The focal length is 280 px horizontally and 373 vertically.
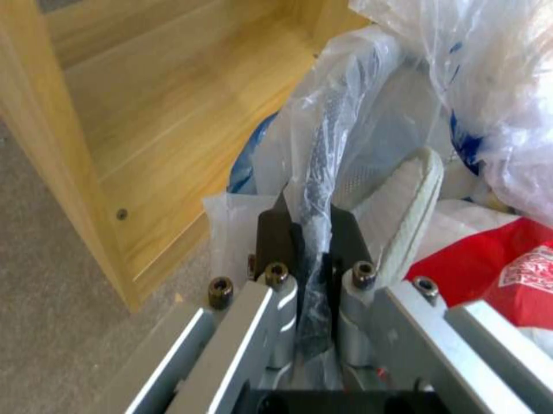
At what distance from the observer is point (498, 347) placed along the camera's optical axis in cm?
6.8

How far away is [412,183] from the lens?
5.28 inches

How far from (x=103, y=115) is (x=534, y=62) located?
50.2 centimetres

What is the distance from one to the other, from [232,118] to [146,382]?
0.476 m

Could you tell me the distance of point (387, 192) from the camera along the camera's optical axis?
14.2 centimetres

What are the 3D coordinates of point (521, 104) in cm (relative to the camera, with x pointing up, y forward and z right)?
(3.4, 12.0, 10.7)

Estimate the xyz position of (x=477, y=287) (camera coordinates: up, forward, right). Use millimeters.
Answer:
(-28, 132, 97)

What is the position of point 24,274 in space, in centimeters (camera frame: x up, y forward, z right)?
(-7.4, 41.8, -37.9)

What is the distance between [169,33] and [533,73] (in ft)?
1.879

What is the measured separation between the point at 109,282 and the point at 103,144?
0.161 m

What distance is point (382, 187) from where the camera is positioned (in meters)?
0.148

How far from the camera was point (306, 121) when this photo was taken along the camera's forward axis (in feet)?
0.432

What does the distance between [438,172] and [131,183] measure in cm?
40.2

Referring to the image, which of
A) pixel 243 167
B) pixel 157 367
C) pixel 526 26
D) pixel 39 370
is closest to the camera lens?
pixel 157 367

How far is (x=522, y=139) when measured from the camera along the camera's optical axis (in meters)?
0.124

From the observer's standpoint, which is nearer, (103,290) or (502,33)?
(502,33)

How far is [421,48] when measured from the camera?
136 mm

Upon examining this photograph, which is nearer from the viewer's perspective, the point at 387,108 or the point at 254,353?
the point at 254,353

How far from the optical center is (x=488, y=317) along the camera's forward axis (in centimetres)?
7.5

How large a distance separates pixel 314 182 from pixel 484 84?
8.8cm

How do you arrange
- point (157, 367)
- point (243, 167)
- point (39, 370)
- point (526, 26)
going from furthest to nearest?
1. point (39, 370)
2. point (243, 167)
3. point (526, 26)
4. point (157, 367)

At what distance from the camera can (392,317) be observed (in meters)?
0.078

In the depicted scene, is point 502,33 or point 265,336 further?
point 502,33
